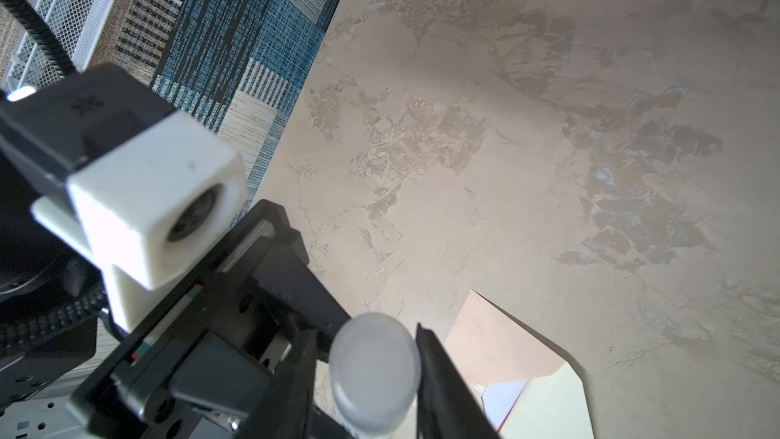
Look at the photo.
Distance from the fingertips to the letter: 33.6 cm.
The envelope lies roughly 32.4 cm from the fingertips.
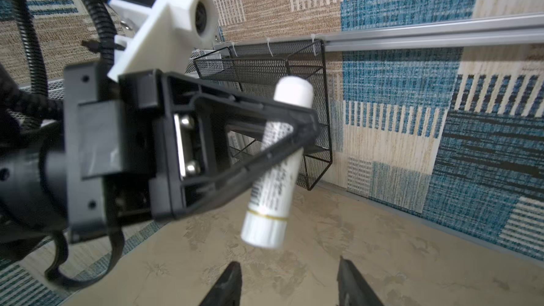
Distance from the fingertips to the white tube @ (270, 192): 3.9 cm.
